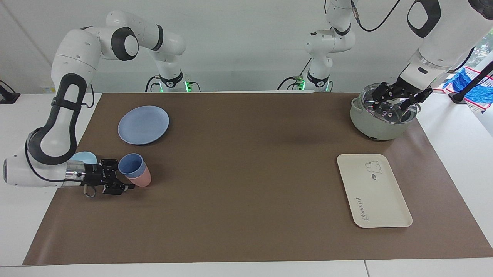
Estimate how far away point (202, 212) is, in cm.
87.9
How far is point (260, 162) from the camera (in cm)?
101.0
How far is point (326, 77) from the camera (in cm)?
129.3
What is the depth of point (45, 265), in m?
0.766
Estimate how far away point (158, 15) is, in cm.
150.8
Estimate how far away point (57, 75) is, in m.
0.673
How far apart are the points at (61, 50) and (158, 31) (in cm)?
40.7
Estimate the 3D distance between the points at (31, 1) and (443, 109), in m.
2.404
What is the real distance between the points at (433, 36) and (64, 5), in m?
1.863
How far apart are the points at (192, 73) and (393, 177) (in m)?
1.550
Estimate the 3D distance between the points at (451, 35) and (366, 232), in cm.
65.3
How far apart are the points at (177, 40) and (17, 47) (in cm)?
140.8
